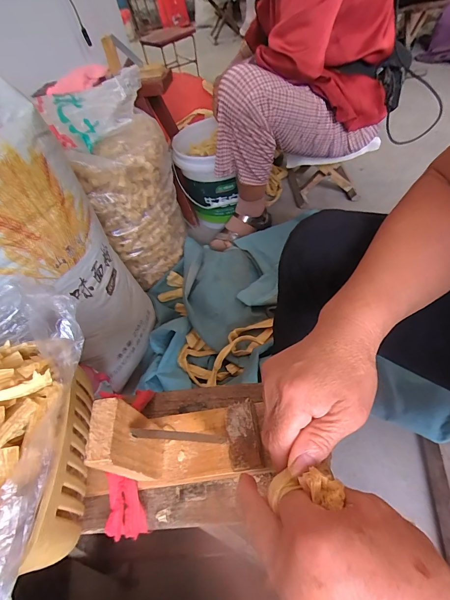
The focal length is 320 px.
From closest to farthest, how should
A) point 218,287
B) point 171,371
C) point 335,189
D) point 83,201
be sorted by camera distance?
1. point 83,201
2. point 171,371
3. point 218,287
4. point 335,189

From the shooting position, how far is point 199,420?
311mm

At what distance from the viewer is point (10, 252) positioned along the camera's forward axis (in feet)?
1.434

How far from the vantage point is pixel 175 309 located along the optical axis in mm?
882

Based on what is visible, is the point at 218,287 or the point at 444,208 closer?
the point at 444,208

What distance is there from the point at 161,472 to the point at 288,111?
0.744 metres

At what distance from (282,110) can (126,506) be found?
0.766 m

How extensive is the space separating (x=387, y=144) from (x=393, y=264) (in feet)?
3.723

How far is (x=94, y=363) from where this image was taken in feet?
2.009

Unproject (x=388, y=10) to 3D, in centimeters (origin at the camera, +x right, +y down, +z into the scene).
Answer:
(35.5, -62.8, 68.9)

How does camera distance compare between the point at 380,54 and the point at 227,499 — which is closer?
the point at 227,499

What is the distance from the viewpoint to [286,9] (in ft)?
2.058

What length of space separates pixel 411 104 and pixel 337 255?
4.024 ft

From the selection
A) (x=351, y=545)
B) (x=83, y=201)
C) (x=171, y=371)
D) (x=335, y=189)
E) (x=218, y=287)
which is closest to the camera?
(x=351, y=545)

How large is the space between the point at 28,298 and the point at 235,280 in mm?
562

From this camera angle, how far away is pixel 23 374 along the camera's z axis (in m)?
0.266

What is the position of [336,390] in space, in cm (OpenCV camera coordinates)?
(7.4, 6.0, 21.1)

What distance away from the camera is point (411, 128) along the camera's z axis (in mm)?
1217

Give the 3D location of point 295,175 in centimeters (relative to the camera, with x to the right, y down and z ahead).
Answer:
(26.2, -46.2, 117.9)

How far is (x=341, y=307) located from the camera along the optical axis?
257mm

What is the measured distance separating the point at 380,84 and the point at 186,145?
0.559 meters

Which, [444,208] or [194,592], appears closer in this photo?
[444,208]

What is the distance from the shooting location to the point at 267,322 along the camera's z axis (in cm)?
71.3
